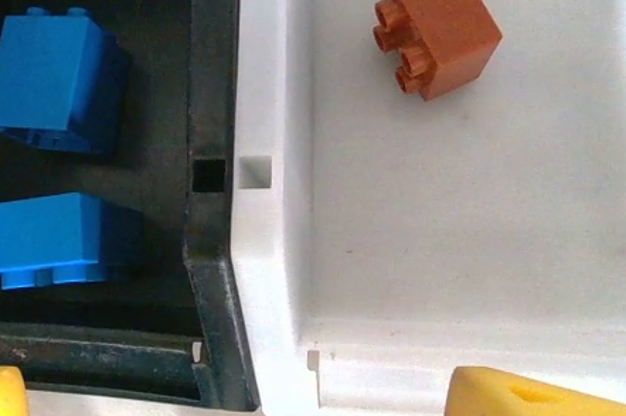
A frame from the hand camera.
Q: If the blue lego at (58,77) were spun around to face directly toward the orange brick at (442,31), which side of the picture would it be facing, right or left? Answer in JSON.
A: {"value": "right"}
Q: Mirror the photo across its vertical centre line. From the blue lego at (58,77), which way is the orange brick at (442,31) now, left or right? Answer in JSON.
A: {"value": "left"}
